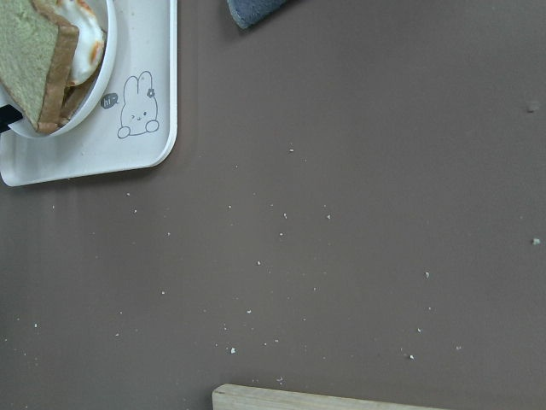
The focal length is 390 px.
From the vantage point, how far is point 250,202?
0.323 metres

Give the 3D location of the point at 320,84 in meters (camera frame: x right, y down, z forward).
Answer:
(0.035, -0.089, 0.296)

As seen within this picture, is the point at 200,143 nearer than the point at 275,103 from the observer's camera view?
No

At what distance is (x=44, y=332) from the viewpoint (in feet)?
1.514

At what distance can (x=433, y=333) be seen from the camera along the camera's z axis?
247 millimetres

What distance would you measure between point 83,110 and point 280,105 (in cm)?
22.6

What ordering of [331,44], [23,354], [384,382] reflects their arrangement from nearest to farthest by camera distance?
[384,382] < [331,44] < [23,354]

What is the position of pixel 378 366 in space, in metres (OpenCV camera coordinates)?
(0.070, 0.108, 0.263)

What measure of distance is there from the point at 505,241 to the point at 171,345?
0.933 ft

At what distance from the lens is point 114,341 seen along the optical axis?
399 millimetres

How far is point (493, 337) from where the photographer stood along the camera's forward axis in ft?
0.754

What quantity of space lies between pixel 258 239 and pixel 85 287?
230 mm

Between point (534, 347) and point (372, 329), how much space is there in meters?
0.092

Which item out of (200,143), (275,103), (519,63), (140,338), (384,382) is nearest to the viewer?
(519,63)

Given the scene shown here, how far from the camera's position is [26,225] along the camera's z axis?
0.493 metres

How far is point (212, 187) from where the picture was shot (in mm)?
344

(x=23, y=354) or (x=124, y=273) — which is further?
(x=23, y=354)

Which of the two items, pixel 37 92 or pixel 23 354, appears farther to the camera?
pixel 23 354

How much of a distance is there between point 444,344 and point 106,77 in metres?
0.388

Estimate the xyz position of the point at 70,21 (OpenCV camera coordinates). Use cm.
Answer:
(-19.8, -17.7, 38.2)

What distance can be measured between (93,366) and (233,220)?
0.236 m

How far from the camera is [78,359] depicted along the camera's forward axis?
42.6 cm

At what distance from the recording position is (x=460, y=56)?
24.7 centimetres
